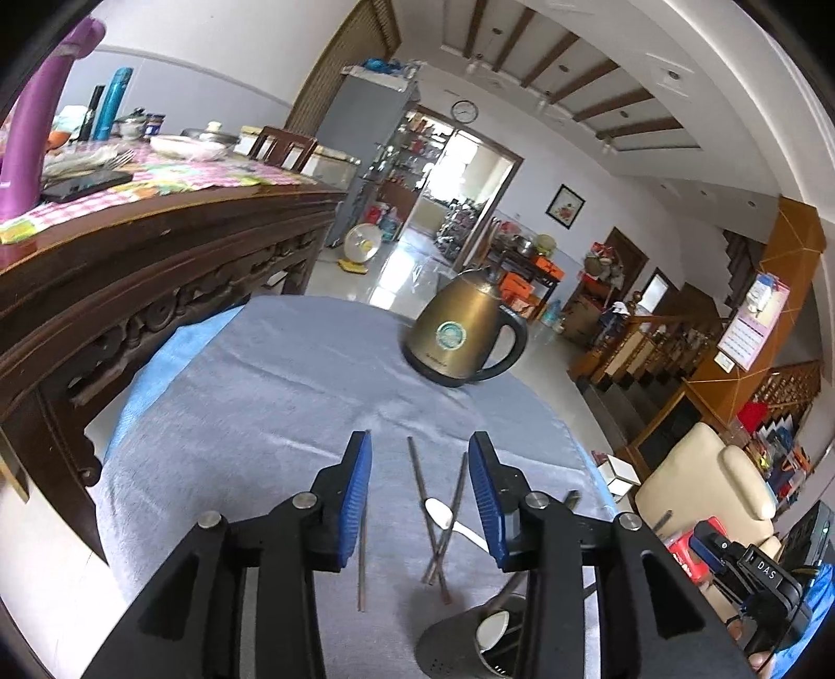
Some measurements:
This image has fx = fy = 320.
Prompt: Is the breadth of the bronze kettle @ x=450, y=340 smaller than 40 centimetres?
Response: Yes

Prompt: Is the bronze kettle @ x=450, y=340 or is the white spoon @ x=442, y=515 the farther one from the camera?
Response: Looking at the bronze kettle @ x=450, y=340 and the white spoon @ x=442, y=515, the one further back is the bronze kettle.

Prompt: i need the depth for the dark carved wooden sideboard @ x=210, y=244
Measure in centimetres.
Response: Seen from the camera, the dark carved wooden sideboard @ x=210, y=244 lies at a depth of 35.6 centimetres.

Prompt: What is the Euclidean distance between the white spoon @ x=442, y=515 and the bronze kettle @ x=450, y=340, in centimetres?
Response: The 3D distance between the white spoon @ x=442, y=515 and the bronze kettle @ x=450, y=340 comes to 31.4 centimetres.

